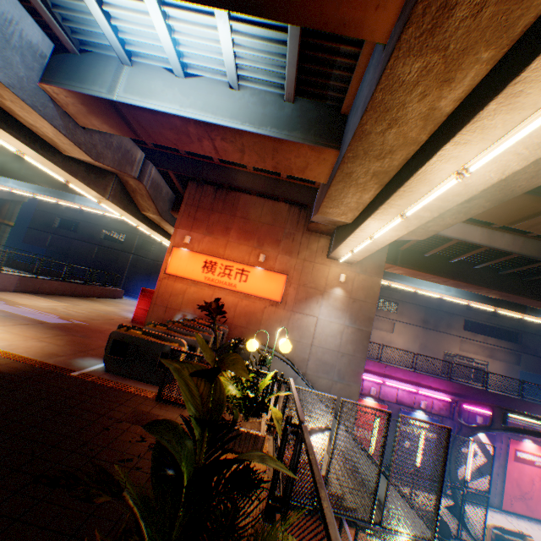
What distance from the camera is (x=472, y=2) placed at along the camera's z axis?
330cm

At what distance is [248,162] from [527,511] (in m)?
26.9

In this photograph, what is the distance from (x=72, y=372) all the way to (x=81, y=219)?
4384cm

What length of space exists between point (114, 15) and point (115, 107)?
2.31 meters

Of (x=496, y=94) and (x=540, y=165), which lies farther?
(x=540, y=165)

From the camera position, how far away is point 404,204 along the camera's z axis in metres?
7.28

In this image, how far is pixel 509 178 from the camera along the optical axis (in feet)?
20.3

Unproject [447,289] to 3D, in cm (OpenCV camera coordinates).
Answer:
(1576, 169, 2408)

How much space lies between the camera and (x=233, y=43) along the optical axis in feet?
23.8

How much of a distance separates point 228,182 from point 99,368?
12.2 meters

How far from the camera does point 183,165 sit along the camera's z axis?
645 inches

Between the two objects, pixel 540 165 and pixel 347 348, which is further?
pixel 347 348

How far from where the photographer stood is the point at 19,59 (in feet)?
25.6

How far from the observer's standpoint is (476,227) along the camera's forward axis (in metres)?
15.7

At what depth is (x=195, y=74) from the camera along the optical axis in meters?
8.53

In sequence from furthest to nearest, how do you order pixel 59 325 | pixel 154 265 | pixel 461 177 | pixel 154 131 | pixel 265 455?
pixel 154 265 > pixel 59 325 > pixel 154 131 > pixel 461 177 > pixel 265 455

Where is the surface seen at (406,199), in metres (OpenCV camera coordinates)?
(3.51, -1.83, 7.00)

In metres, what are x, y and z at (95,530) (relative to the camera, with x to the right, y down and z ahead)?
(-1.80, 2.66, 2.77)

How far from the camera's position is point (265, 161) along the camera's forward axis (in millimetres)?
9727

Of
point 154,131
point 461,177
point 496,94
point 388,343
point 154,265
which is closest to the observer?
point 496,94

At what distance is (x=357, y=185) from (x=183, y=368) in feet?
24.6

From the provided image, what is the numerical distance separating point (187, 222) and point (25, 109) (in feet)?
26.6

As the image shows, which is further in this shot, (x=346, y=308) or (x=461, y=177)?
(x=346, y=308)
